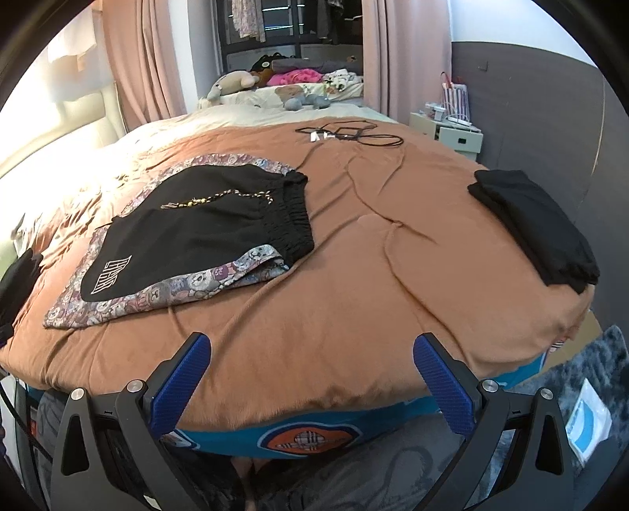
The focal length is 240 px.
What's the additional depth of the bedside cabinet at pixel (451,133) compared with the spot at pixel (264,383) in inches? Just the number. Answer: 38
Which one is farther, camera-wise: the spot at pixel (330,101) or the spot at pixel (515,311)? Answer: spot at pixel (330,101)
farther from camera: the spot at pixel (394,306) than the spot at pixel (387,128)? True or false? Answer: False
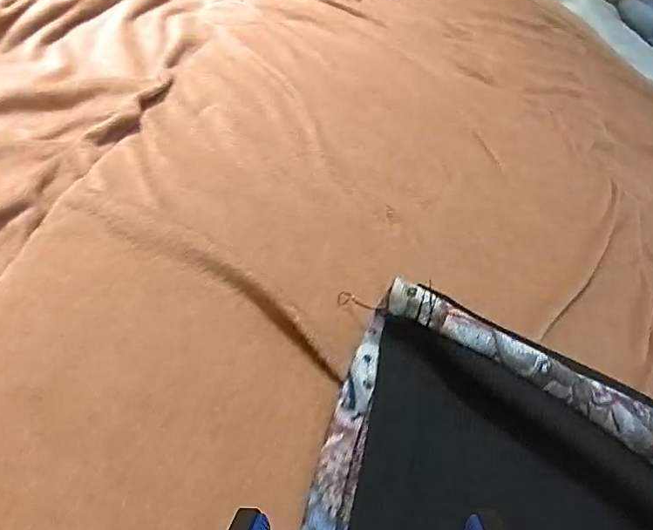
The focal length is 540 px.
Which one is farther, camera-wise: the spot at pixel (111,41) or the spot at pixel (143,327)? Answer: spot at pixel (111,41)
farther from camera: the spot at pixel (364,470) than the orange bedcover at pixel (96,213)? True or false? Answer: False
